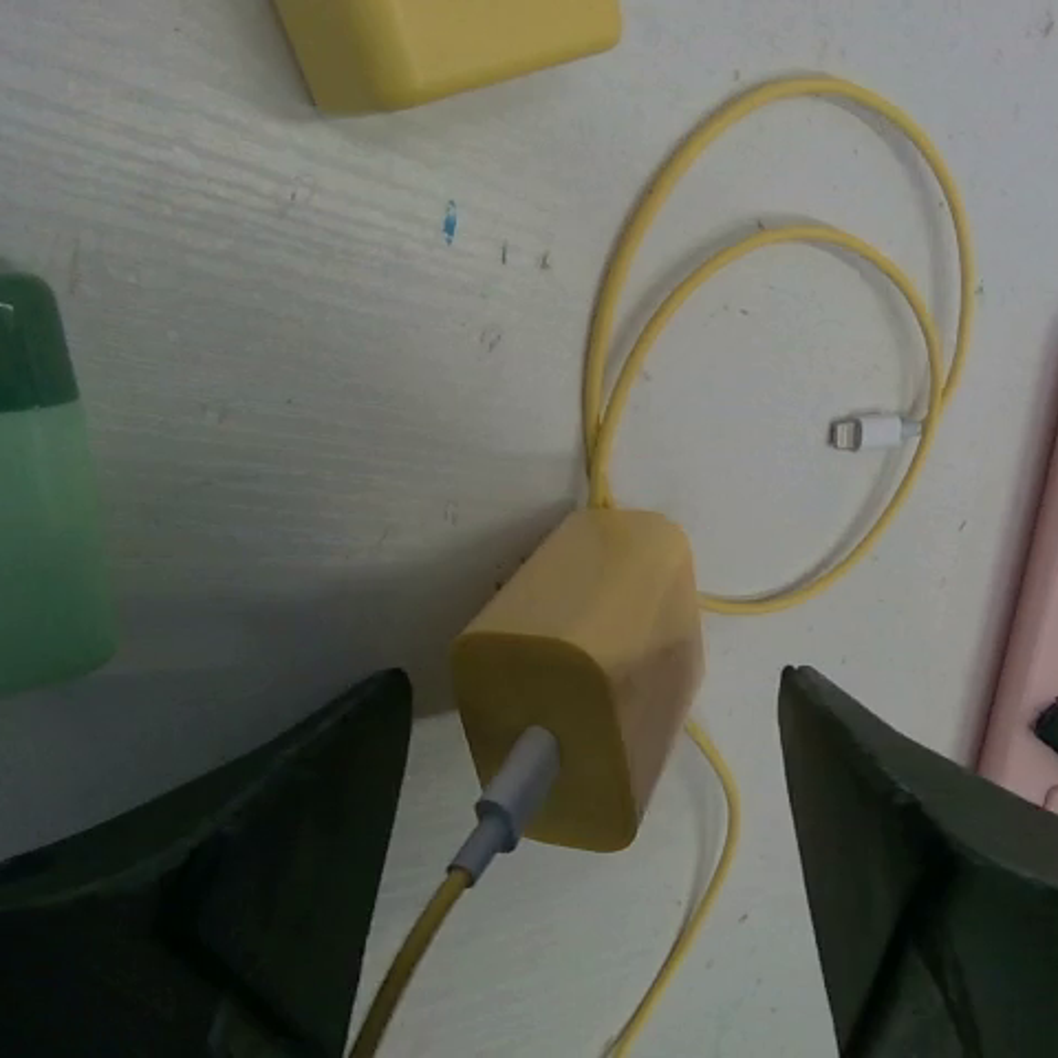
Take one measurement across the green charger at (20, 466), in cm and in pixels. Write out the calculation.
Real size ≈ 4.3 cm
Edge pixels: (20, 276), (20, 688)
Apparent size = 688 - 276 = 412 px
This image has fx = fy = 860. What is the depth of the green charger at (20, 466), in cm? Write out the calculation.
Depth = focal length * real size / apparent size = 860 * 4.3 / 412 = 9.0 cm
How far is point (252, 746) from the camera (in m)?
0.139
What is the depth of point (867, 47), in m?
0.181
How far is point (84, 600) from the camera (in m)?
0.094
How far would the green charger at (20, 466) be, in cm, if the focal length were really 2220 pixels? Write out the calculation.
Depth = focal length * real size / apparent size = 2220 * 4.3 / 412 = 23.2 cm
